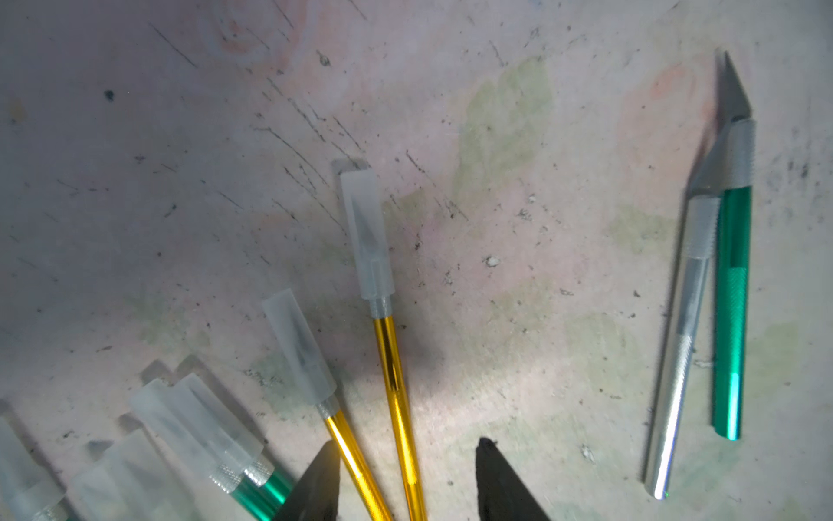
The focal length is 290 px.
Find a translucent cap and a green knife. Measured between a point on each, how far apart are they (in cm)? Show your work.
Translucent cap: pixel (313, 378), depth ≈ 10.6 cm
Green knife: pixel (736, 111), depth ≈ 10.0 cm
Offset across the image ≈ 17.1 cm
Depth offset = 10.6 − 10.0 = 0.6 cm
Total distance = √(offset across the image² + depth offset²) = √(17.1² + 0.6²) = 17.1 cm
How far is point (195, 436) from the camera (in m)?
0.11
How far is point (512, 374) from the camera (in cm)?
11.6
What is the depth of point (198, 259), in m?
0.10
